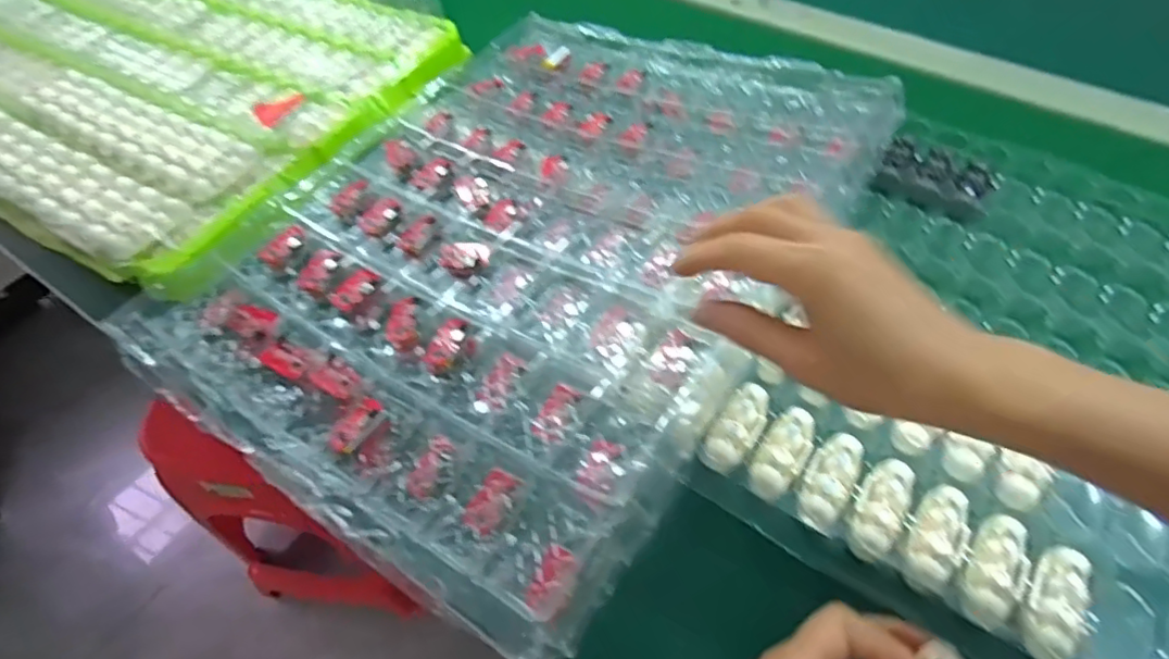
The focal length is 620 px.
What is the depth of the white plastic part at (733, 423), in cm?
38.5
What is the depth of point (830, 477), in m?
0.362
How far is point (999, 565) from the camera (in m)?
0.330
